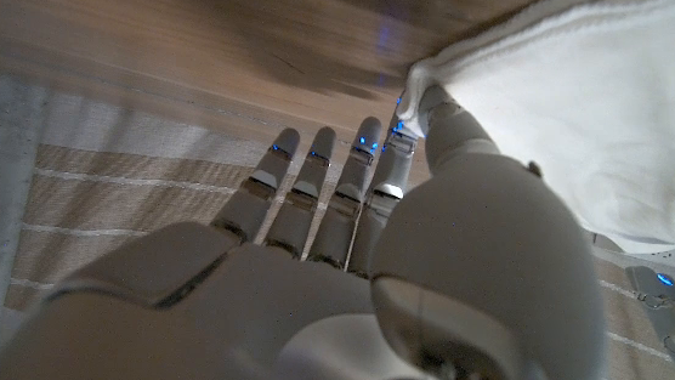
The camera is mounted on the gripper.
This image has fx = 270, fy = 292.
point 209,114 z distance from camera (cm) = 38.1
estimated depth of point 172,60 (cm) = 19.9
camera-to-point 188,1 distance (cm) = 12.2
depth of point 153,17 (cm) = 14.4
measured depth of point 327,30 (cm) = 11.2
